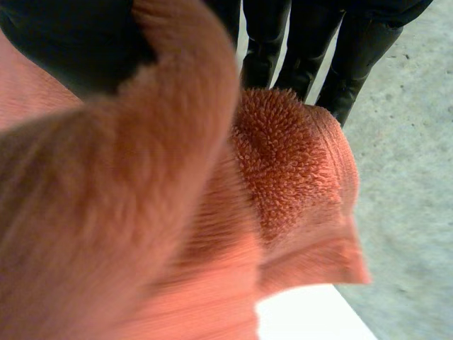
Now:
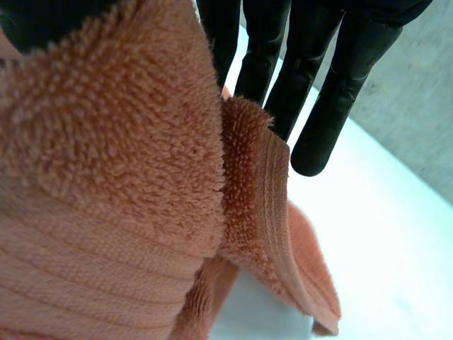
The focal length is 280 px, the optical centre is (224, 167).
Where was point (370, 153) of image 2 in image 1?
[312, 289]
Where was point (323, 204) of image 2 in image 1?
out of view
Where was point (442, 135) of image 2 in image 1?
[376, 278]
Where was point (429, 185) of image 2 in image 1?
[364, 322]
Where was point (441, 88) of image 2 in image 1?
[375, 236]
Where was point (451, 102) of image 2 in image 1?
[383, 250]
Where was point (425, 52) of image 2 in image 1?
[363, 204]
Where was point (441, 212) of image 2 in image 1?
out of view
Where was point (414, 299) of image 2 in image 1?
out of view
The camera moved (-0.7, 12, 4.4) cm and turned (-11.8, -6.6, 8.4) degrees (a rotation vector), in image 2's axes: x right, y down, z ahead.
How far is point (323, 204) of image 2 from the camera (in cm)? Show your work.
In image 1: out of view, so can't triangulate
Estimated depth ≈ 31.1 cm
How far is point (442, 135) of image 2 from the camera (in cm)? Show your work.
In image 1: (376, 278)
Lens distortion: small
Corrected for the turn = (376, 278) rotated by (11.8, 6.6, -8.4) degrees = (422, 196)
Disparity in y = 196 − 135 = 61 px
Pixels from centre = 196 − 167 = 29 px
Depth = (focal length × move down − pixels from centre × move ahead) / disparity = (280 × 12 − 29 × 4.4) / 61 = (3360 − 127.6) / 61 = 3232.4 / 61 = 53.0 cm
